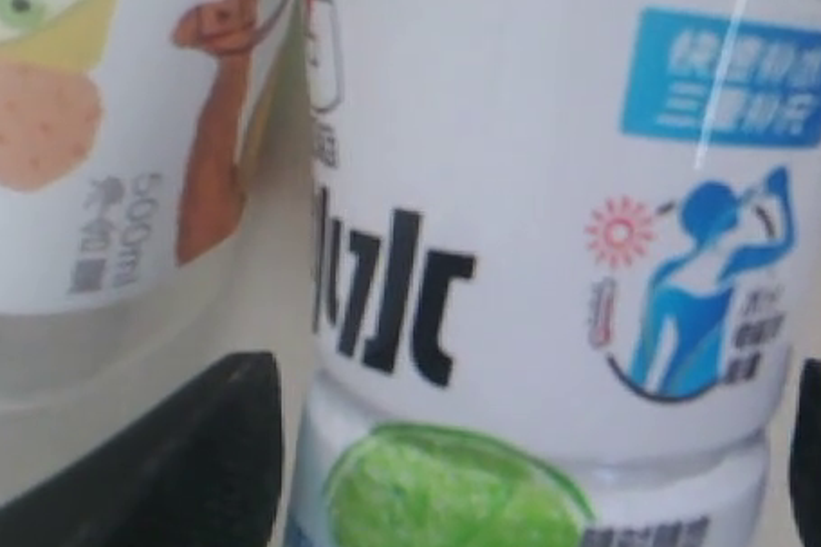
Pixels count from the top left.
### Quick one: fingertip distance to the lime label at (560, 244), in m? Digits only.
0.048

